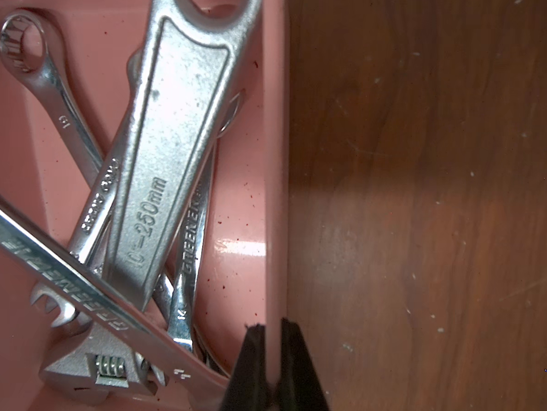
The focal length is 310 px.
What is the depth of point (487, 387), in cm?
15.1
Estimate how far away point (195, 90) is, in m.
0.09
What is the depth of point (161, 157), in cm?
10.4
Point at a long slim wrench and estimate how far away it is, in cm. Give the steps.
Position in the image: (192, 49)
Endpoints: (133, 99), (223, 117)
Apparent size = √((223 − 133)² + (117 − 99)²) = 92 px
Real size ≈ 2.8 cm
Depth = focal length × real size / apparent size = 310 × 2.8 / 92 = 9.4 cm
